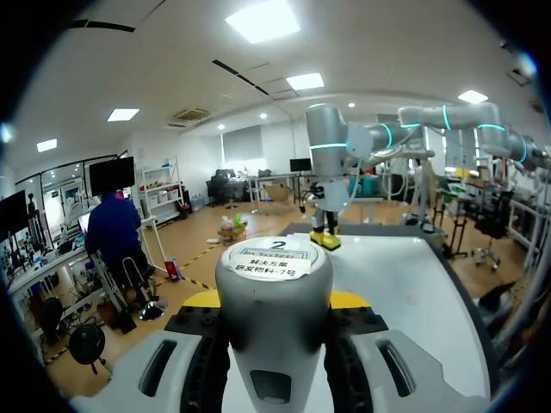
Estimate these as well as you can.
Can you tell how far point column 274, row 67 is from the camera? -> approximately 2118 millimeters
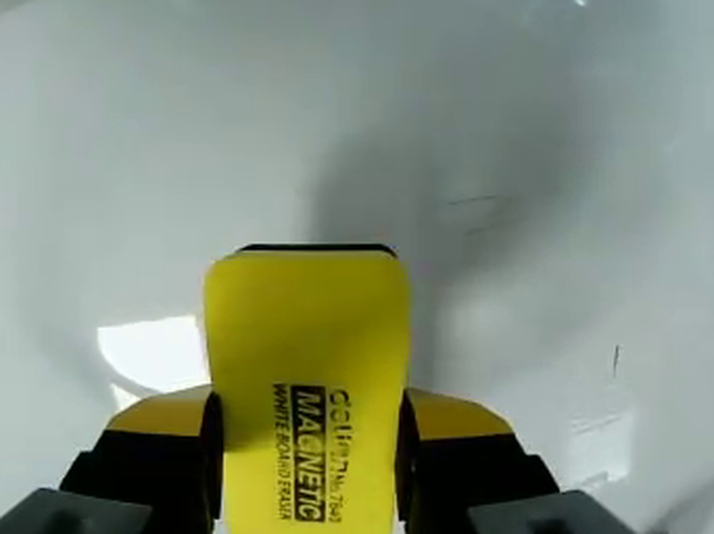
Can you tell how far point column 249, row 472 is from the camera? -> approximately 100 millimeters
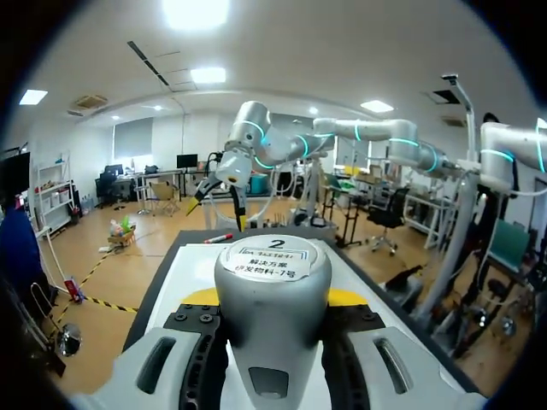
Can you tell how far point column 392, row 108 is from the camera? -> approximately 3166 millimeters
